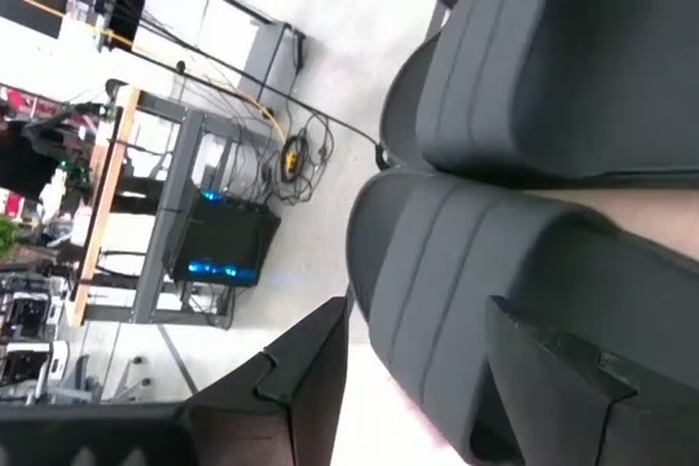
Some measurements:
Measured at the fingertips, my distance to the black slides near (435,273) is 4.3 cm.
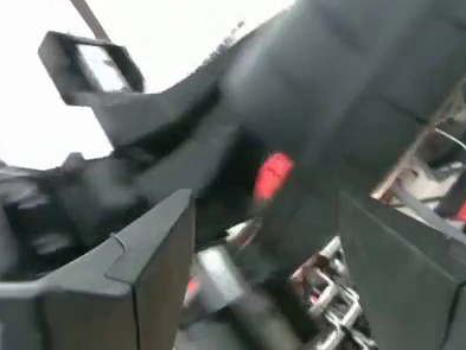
Measured at the fingertips, my distance to the slide near (381,31) is 5.7 cm.
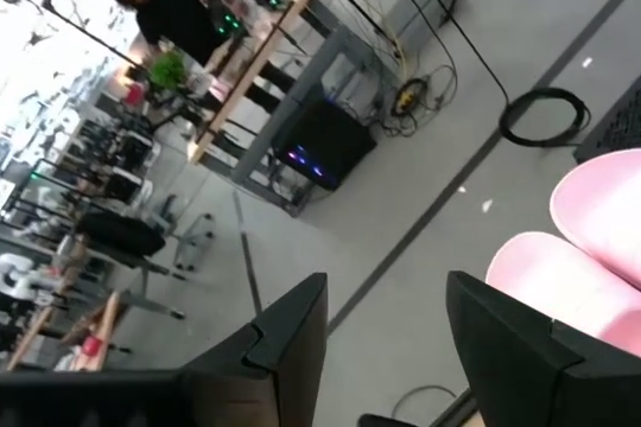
Measured at the fingertips, my distance to the pink slides near (630,261) is 20.2 cm.
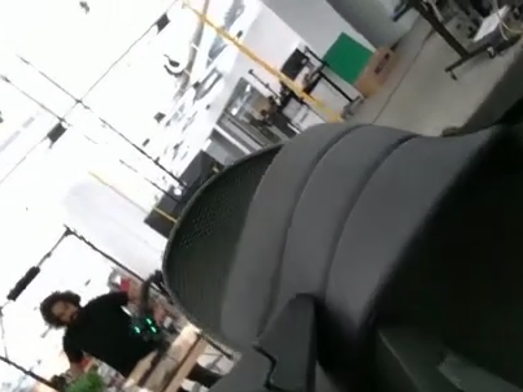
Measured at the fingertips, my distance to the matte black slide near (400,220) is 3.1 cm.
